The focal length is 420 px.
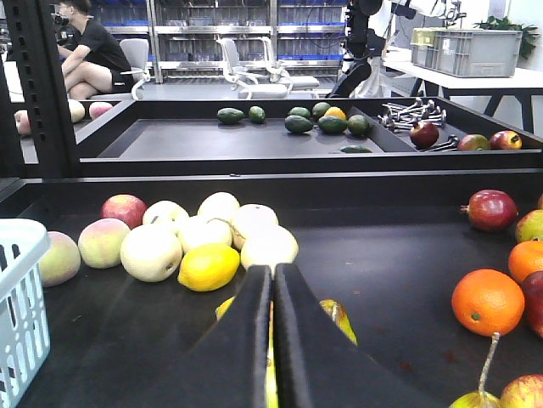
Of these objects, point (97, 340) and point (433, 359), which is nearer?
point (433, 359)

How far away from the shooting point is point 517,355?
0.483 meters

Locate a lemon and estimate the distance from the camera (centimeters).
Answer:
[208,266], 57.6 centimeters

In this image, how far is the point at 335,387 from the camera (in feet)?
0.206

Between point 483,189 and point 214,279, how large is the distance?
586 mm

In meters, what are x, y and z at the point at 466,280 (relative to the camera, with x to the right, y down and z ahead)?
(0.240, 0.108, 0.516)

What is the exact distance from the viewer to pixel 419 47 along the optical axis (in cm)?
255.7

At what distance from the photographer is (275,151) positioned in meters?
1.207

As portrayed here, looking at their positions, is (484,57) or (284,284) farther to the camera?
(484,57)

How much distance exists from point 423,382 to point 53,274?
0.496 meters

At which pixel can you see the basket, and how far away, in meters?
[17,290], 0.403 meters

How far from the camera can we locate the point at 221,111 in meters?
1.500

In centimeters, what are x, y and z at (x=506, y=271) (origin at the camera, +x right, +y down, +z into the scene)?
(36.0, 12.2, 64.4)

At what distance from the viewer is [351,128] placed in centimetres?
135.2

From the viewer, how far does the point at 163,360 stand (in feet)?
1.578

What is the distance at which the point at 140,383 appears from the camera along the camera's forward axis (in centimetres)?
45.1

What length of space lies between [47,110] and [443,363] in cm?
77.4

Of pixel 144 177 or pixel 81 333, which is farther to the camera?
pixel 144 177

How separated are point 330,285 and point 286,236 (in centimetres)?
9.5
